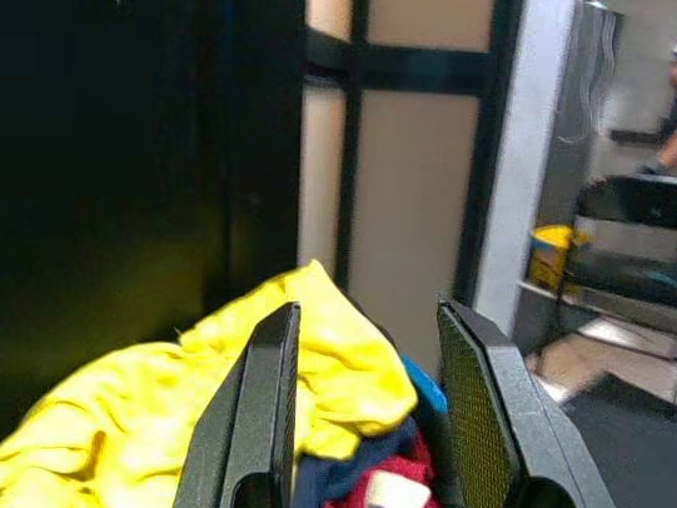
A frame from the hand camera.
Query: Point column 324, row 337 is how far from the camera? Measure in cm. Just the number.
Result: 41.2
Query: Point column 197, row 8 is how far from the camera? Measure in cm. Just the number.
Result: 41.2
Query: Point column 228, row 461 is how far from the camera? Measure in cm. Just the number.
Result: 6.9
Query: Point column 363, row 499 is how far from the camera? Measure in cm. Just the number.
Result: 33.1
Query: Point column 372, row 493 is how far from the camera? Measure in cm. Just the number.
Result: 33.3
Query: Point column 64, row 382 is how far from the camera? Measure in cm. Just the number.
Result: 41.6
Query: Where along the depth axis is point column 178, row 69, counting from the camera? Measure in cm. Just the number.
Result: 41.4
